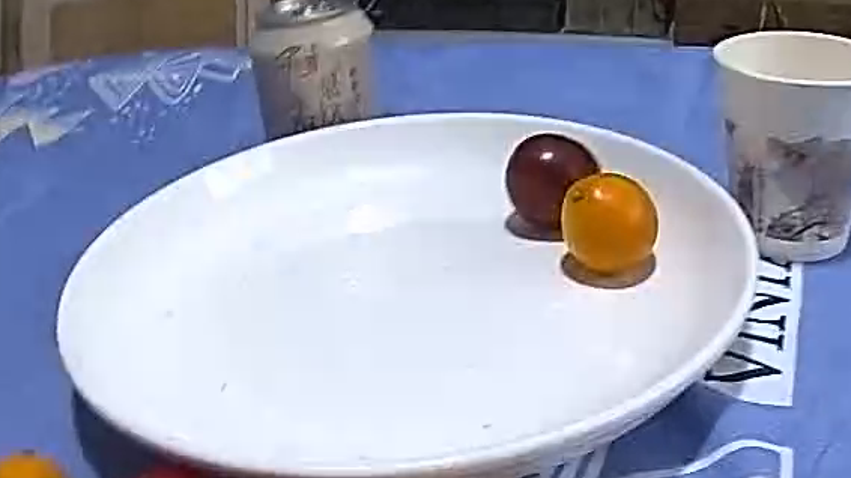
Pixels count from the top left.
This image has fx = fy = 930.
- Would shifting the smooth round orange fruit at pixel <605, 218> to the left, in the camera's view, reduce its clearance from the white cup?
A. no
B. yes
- A
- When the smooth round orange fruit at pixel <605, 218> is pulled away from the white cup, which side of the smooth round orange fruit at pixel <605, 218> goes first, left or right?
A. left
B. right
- A
